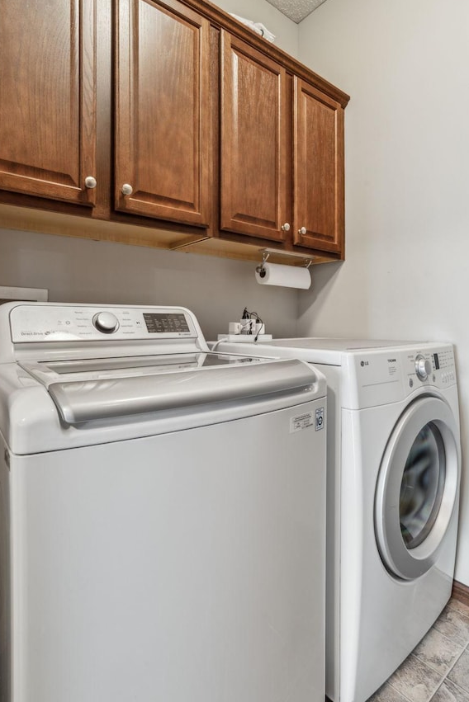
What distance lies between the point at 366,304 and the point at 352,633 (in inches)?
54.0

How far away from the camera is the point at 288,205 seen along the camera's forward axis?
1716mm

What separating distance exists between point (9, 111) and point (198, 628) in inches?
53.1

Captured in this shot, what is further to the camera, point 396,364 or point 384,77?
point 384,77

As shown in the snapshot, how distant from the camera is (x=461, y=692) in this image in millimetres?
1216

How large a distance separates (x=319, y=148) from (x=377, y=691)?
84.3 inches

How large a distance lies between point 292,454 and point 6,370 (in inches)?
26.9

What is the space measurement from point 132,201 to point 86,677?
121 centimetres

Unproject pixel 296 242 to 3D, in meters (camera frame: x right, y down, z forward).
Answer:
(0.29, -0.50, 1.76)

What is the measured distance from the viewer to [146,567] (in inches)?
27.9

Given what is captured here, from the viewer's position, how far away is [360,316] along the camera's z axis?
6.46 feet

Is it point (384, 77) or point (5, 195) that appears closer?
point (5, 195)

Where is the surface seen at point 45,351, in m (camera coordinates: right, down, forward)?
(-0.53, 0.00, 1.10)

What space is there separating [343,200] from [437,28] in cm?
78

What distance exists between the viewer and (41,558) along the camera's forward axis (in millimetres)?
613

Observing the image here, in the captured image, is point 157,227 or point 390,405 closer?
point 390,405

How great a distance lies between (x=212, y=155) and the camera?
4.75 ft

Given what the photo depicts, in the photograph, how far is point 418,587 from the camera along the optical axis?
1.32 m

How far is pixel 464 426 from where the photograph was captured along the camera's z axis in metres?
1.59

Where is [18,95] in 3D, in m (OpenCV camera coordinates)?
(-0.59, -0.71, 1.05)

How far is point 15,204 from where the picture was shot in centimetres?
111

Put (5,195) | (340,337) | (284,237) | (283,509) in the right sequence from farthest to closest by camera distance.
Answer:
(340,337)
(284,237)
(5,195)
(283,509)

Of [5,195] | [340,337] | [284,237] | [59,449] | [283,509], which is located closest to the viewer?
[59,449]
